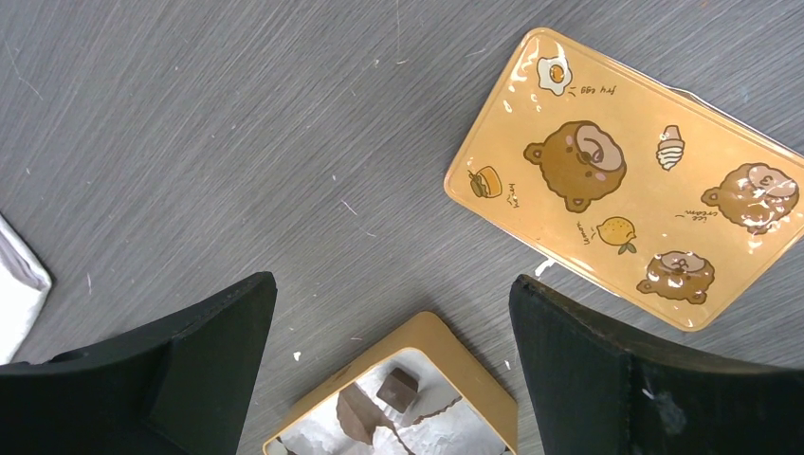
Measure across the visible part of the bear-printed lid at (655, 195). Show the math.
Actual size: about 18.7 cm
Opposite edges: (487, 101), (773, 261)
Apparent size = sqrt((773 - 487)^2 + (261 - 101)^2) = 328 px
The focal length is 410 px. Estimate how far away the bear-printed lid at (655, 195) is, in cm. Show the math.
Distance from the camera = focal length * actual size / apparent size = 410 * 18.7 / 328 = 23.4 cm
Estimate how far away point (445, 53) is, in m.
0.261
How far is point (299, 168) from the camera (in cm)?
31.4
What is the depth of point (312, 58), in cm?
28.5
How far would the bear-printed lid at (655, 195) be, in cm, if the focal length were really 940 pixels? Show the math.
Distance from the camera = focal length * actual size / apparent size = 940 * 18.7 / 328 = 53.6 cm
